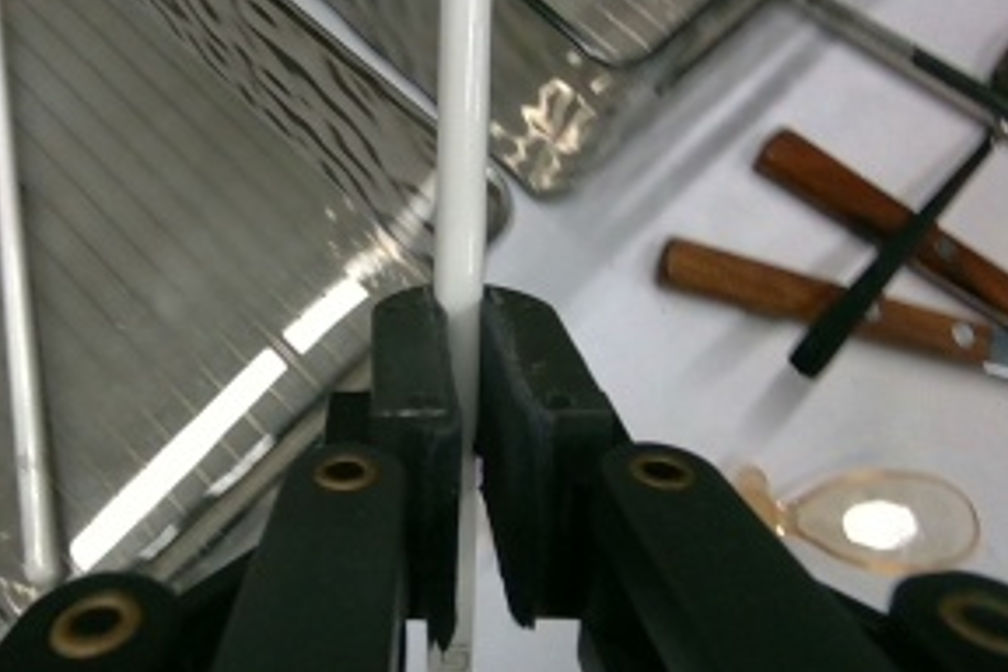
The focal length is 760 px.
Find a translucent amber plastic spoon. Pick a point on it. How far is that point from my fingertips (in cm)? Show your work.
Where the fingertips would meet: at (459, 348), depth: about 11.4 cm
Translucent amber plastic spoon: at (887, 516), depth: about 21.6 cm
Ahead = object depth - fingertip depth = 21.6 - 11.4 = 10.2 cm
Right of the fingertips: about 13.1 cm
Down from the fingertips: about 5.5 cm
Distance = sqrt(ahead^2 + right^2 + down^2) = sqrt(10.2^2 + 13.1^2 + 5.5^2) = 17.5 cm
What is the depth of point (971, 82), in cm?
25.5
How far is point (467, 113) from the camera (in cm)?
8.5
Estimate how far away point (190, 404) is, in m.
0.220
